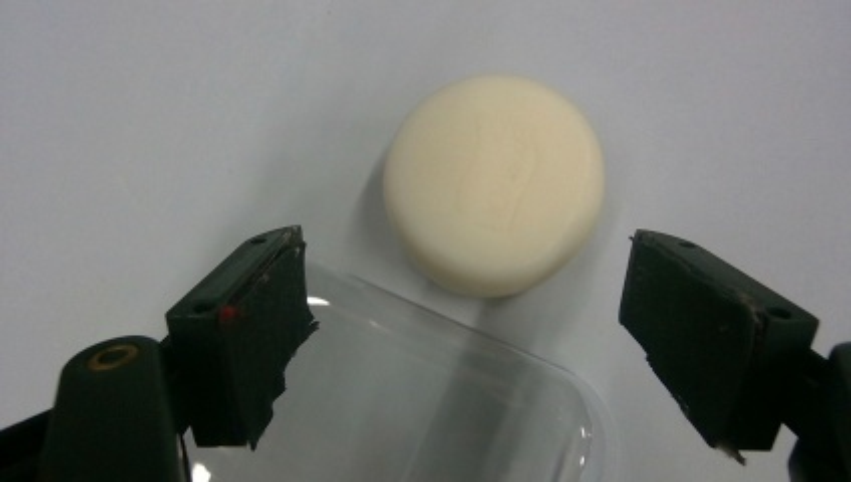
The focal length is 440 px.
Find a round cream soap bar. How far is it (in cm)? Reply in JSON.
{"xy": [494, 165], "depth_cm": 12.3}
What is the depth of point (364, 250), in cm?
16.2
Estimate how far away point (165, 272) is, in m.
0.167
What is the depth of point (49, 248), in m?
0.174
